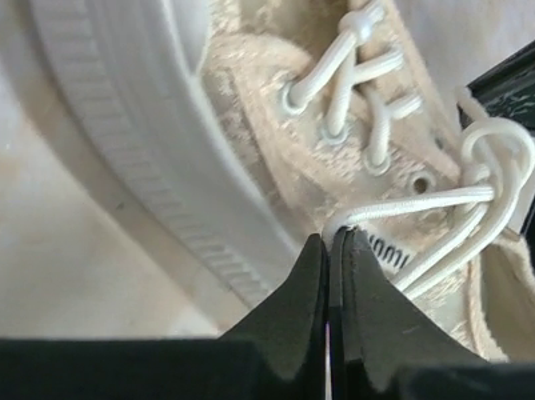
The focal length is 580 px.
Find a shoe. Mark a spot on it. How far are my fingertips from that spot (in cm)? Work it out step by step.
Where the fingertips would meet: at (338, 245), depth ≈ 14.9 cm
Shoe: at (264, 114), depth ≈ 14.5 cm
Ahead = object depth − fingertip depth = 14.5 − 14.9 = -0.4 cm
Right of the fingertips ≈ -1.9 cm
Down from the fingertips ≈ -3.4 cm
Straight-line distance = √(ahead² + right² + down²) = √((-0.4)² + (-1.9)² + (-3.4)²) = 3.9 cm
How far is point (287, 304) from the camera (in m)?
0.095
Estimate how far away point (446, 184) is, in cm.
17.4
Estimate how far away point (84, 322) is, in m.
0.159
